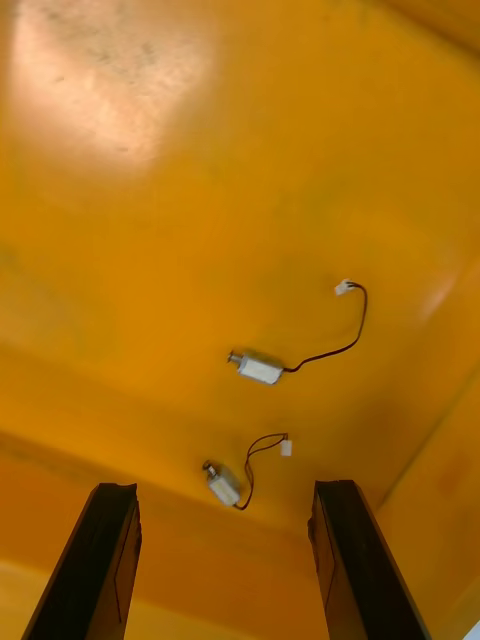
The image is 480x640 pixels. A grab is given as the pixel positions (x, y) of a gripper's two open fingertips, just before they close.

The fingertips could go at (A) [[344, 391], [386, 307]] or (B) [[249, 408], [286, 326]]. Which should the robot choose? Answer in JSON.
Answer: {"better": "B", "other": "misses"}

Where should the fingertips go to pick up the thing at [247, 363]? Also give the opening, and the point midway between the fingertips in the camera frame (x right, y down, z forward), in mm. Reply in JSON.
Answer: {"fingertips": [[242, 390], [264, 336]], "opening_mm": 33, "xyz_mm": [12, 28, 209]}

